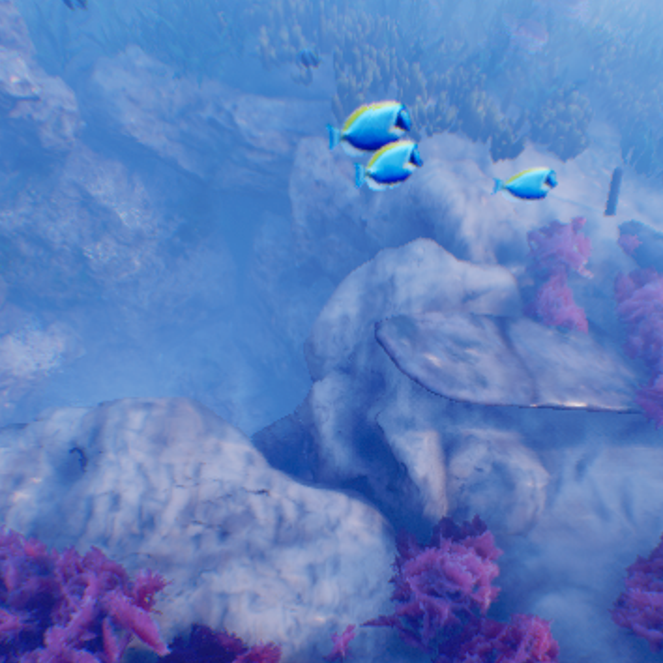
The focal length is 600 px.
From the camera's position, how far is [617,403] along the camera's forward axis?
7.61 meters

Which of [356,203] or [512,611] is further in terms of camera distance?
[356,203]

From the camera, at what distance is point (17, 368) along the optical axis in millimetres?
12561

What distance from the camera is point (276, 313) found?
14171 mm

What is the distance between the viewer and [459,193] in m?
10.8

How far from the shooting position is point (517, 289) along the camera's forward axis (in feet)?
32.4

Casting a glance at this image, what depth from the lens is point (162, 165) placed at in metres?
14.2

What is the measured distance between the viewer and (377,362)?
9110 millimetres

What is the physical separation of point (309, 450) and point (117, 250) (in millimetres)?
7195

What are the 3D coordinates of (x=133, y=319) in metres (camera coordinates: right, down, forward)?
(-4.49, -0.15, 14.72)

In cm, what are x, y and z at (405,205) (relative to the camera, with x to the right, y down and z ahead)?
(142, -224, 1150)

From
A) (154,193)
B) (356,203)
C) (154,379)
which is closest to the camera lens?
(356,203)

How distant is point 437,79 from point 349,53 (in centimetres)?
222

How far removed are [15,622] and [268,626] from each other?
2276mm

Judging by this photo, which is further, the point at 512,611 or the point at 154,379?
the point at 154,379

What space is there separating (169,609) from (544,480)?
484 centimetres

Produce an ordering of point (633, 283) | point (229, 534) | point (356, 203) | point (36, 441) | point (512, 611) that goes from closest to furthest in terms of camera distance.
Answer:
1. point (512, 611)
2. point (229, 534)
3. point (36, 441)
4. point (633, 283)
5. point (356, 203)

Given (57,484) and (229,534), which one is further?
(57,484)

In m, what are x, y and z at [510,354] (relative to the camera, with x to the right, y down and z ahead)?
(2.44, 0.34, 7.96)

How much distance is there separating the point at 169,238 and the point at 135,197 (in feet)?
3.36

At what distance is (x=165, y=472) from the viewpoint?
7592mm

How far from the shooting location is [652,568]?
5.79m

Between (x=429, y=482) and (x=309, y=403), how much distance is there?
2.50 m
